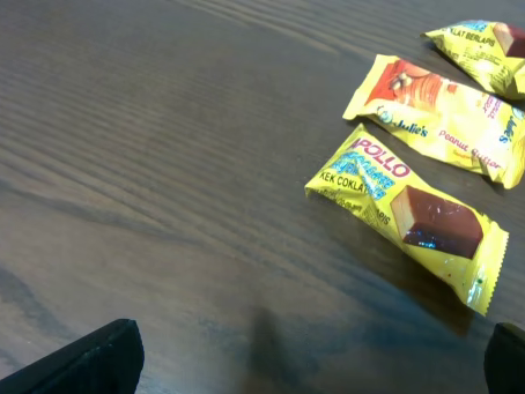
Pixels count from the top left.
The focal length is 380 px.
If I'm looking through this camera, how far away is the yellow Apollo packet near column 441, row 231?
around 18.7 cm
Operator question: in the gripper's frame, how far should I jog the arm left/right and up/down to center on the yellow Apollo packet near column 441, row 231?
right: 6.5 cm, down: 2.0 cm
